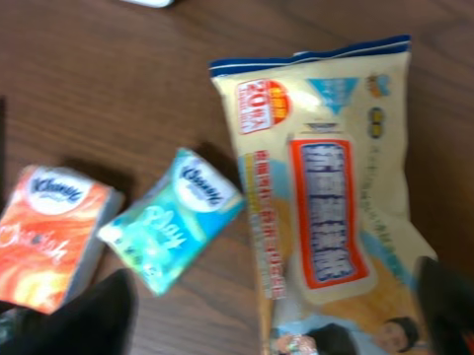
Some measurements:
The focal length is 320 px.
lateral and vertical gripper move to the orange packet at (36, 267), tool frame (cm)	left: 12, down: 4
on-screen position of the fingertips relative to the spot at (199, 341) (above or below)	above
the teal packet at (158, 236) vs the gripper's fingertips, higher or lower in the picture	higher
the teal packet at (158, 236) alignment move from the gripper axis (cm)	left: 6, down: 3
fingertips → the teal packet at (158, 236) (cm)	10
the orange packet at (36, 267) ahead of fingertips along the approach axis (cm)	6
